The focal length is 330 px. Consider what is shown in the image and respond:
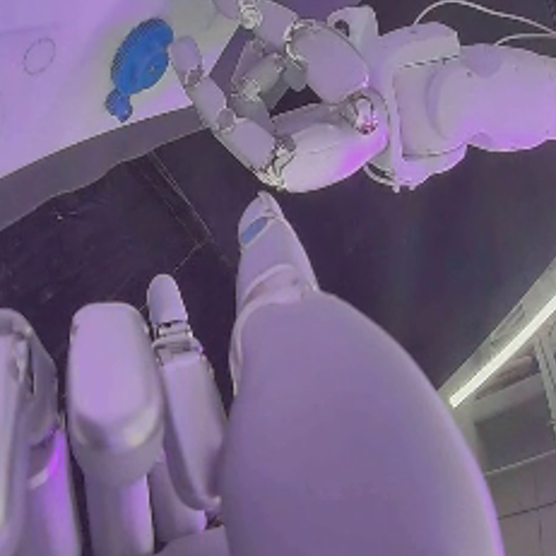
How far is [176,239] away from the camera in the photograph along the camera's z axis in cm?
99.7

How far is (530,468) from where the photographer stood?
208.1cm

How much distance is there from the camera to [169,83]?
336 millimetres

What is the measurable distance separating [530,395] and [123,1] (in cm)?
338.1

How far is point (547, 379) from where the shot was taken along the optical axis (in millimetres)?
2213

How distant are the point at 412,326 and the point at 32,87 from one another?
3.820ft

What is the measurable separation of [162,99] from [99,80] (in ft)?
0.411

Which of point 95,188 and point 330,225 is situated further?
point 330,225

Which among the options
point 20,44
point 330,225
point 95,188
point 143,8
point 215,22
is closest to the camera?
point 20,44

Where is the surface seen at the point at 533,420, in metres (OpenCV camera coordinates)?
(2.279, 0.921, 2.257)

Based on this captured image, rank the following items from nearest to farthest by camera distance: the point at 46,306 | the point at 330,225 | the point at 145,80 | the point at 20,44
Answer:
1. the point at 20,44
2. the point at 145,80
3. the point at 46,306
4. the point at 330,225

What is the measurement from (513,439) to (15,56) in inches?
132.71

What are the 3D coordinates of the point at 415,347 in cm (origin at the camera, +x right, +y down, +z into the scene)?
(50.6, 19.6, 112.9)

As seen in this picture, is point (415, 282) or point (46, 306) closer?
point (46, 306)

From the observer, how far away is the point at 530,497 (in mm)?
1976

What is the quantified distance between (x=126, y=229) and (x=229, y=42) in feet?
2.062

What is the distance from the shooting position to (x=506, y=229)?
955mm

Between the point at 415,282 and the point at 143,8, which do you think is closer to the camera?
the point at 143,8

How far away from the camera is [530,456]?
6.956 ft

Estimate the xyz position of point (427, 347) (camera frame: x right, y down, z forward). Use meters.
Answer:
(0.559, 0.197, 1.135)

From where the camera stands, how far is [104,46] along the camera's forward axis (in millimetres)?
212

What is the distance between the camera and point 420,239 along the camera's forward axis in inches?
39.48

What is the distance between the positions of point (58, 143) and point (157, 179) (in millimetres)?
789
